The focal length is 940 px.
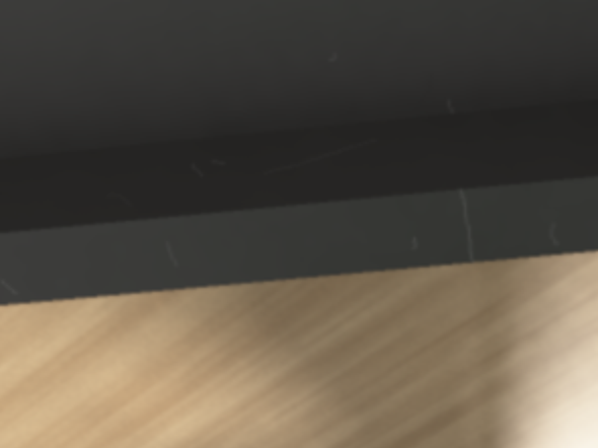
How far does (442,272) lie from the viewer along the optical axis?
0.323 ft

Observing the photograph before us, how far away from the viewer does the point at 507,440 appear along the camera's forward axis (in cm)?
11.3

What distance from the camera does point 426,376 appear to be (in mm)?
108

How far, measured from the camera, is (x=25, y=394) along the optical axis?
113 mm
